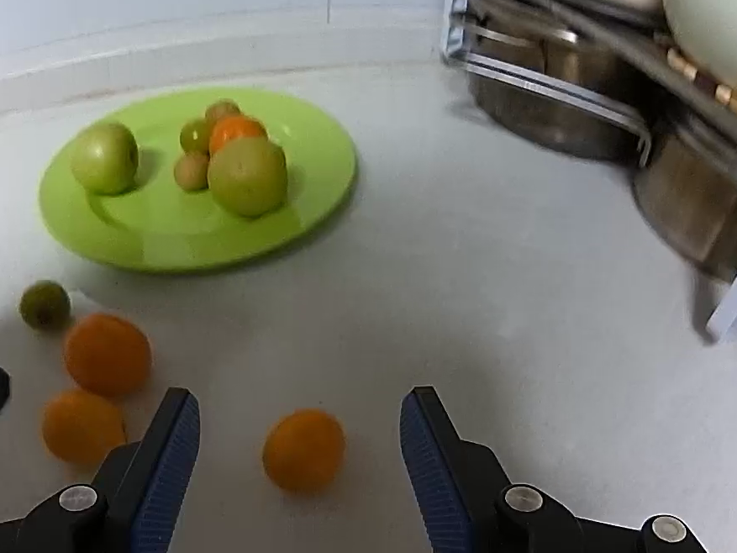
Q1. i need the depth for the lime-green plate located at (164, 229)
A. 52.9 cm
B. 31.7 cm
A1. B

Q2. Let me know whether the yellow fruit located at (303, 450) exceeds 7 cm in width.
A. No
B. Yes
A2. A

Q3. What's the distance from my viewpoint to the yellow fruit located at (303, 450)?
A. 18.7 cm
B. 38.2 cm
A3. A

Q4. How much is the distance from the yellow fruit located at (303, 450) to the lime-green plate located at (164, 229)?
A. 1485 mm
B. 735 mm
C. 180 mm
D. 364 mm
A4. C

